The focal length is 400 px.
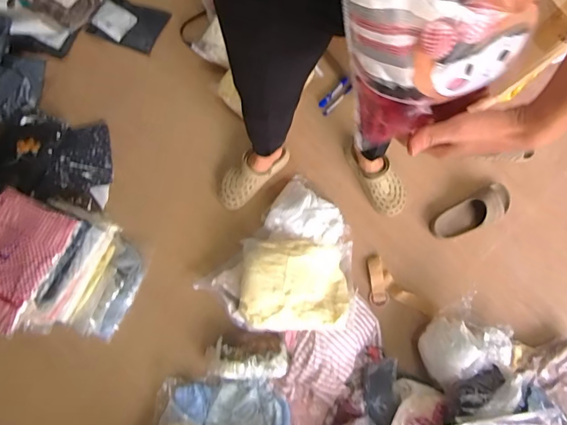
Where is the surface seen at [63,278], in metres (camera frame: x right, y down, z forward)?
(-0.564, 0.171, 1.046)

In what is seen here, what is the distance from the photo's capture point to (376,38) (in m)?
0.32

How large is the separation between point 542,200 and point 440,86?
3.515 feet

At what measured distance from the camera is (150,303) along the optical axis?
1148mm

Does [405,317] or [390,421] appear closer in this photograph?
[390,421]

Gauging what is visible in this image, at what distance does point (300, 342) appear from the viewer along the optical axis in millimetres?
1112

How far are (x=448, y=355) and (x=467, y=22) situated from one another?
0.92 m

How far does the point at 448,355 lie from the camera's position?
1.02 meters

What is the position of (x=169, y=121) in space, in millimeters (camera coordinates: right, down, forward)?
(-372, -300, 1327)

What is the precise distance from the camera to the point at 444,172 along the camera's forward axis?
1.24 metres

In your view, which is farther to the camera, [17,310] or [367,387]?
[367,387]

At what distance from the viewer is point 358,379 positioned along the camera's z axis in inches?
43.74

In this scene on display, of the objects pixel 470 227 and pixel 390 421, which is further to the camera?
pixel 470 227

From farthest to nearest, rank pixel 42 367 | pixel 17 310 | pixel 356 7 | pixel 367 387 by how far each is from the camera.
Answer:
pixel 42 367 → pixel 367 387 → pixel 17 310 → pixel 356 7

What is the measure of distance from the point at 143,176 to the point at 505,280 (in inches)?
45.31

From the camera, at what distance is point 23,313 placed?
98.1 centimetres

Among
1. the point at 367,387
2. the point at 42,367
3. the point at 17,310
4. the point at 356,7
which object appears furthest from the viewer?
the point at 42,367

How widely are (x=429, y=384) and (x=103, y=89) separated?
134.4 centimetres

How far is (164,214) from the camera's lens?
1.25m

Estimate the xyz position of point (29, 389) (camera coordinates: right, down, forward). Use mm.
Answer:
(-748, 524, 1205)

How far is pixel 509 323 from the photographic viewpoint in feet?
3.63

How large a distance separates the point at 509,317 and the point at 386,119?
98.5 cm

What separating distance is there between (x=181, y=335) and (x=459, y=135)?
0.98 m
